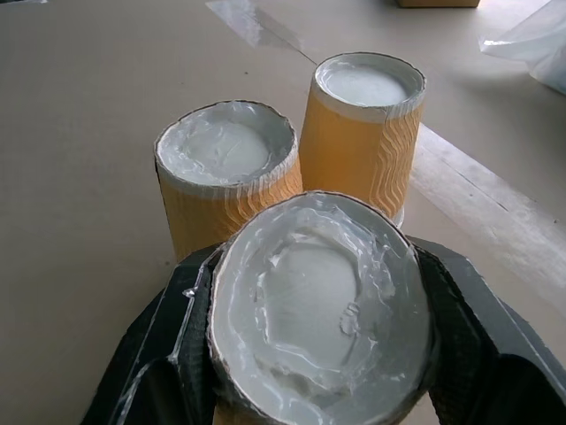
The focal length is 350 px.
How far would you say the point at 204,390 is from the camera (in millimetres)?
68

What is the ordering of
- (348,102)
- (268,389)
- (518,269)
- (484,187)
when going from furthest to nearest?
(484,187) → (518,269) → (348,102) → (268,389)

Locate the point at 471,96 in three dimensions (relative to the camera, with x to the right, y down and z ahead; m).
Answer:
(0.167, -0.100, 0.298)

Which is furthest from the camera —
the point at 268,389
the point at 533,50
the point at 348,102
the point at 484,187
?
the point at 533,50

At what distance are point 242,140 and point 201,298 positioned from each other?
0.237ft

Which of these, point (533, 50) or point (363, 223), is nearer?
point (363, 223)

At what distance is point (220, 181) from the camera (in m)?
0.12

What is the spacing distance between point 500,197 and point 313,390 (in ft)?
0.68

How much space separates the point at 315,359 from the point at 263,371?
0.01 m

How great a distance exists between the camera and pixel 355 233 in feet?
0.27

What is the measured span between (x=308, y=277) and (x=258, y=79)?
10.55 inches

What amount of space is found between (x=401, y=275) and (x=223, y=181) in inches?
2.52

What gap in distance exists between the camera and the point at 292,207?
0.09m

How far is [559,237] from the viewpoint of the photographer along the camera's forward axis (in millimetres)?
197

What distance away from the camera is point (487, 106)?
287mm

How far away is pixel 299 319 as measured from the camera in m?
0.07

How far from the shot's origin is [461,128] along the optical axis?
26.7cm

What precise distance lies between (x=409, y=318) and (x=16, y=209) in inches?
9.60

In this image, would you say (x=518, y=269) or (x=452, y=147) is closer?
(x=518, y=269)

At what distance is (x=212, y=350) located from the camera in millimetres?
66

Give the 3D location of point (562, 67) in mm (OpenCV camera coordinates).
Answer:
(246, -125, 299)

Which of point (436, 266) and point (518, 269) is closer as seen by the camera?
point (436, 266)

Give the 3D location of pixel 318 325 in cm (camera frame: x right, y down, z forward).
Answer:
(0.8, 2.3, 7.2)
